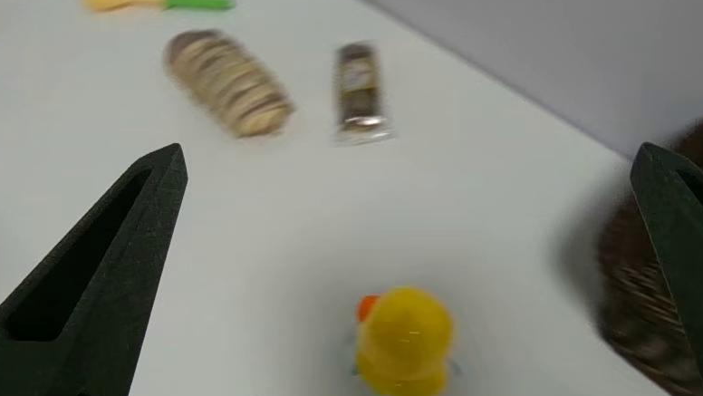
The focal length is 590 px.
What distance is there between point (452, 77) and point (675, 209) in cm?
53.8

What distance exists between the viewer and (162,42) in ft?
2.154

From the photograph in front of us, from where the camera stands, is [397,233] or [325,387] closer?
[325,387]

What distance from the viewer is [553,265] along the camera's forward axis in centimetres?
49.6

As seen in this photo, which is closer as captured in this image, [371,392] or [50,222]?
[371,392]

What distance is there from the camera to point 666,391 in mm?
429

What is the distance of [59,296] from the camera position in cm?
8.9

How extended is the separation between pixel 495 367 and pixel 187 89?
1.258ft

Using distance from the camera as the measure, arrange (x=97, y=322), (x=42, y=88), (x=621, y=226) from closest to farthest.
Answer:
(x=97, y=322)
(x=621, y=226)
(x=42, y=88)

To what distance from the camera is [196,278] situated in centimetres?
48.0

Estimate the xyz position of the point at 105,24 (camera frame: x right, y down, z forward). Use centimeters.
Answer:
(-28.2, -19.9, 67.4)

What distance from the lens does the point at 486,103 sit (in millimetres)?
606

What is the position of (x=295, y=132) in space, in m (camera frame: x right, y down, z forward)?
(-0.055, -0.064, 0.581)

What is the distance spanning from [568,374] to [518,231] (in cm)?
12.9

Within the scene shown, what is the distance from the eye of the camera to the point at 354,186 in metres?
0.542

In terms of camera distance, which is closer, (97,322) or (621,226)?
(97,322)

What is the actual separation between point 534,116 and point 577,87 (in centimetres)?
5.8

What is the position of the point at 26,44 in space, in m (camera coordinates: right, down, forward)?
(-0.359, -0.169, 0.649)

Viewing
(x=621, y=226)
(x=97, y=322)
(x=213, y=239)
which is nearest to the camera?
(x=97, y=322)

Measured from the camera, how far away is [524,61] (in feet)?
1.874

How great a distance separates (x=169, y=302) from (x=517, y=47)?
393 millimetres

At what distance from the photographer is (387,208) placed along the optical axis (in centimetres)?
52.7

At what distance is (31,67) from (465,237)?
48.7cm
